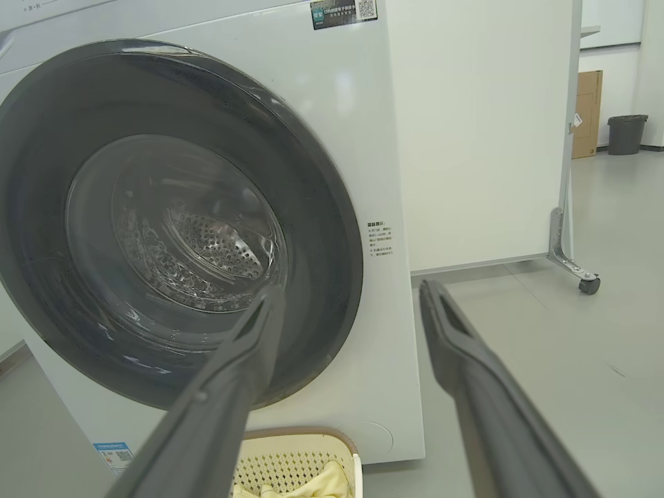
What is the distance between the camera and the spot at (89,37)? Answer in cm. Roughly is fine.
35
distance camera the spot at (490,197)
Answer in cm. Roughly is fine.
105
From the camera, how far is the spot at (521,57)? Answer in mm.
902
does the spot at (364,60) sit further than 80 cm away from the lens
no
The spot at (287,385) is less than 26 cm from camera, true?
no
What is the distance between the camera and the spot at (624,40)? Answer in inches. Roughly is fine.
104
